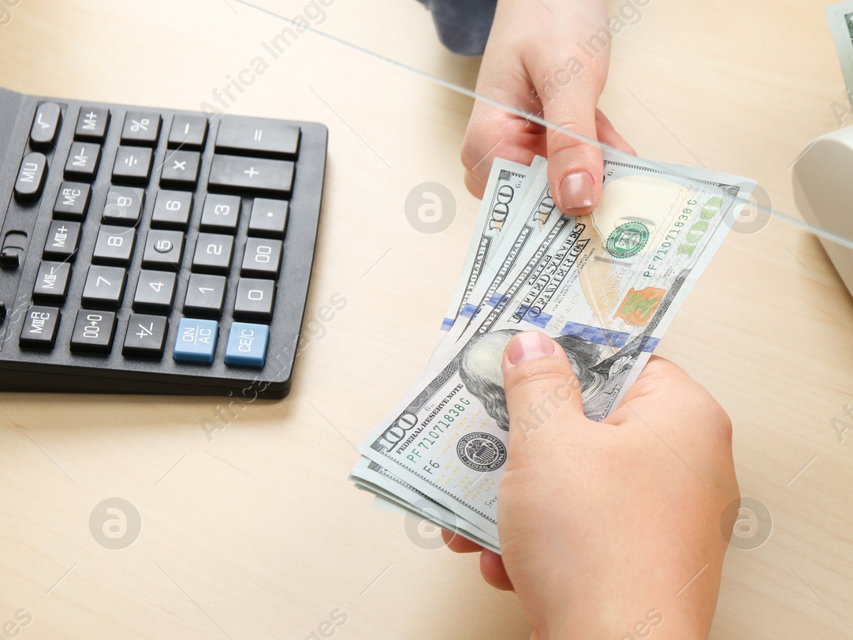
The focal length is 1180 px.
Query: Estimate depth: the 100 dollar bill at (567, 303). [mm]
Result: 389 millimeters.
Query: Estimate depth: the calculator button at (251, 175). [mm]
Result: 413 millimeters.
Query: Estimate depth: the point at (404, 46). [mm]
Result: 481 millimeters.
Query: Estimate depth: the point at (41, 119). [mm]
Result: 412 millimeters.
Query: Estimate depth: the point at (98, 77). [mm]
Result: 456 millimeters.
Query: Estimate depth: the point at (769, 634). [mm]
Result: 357 millimeters.
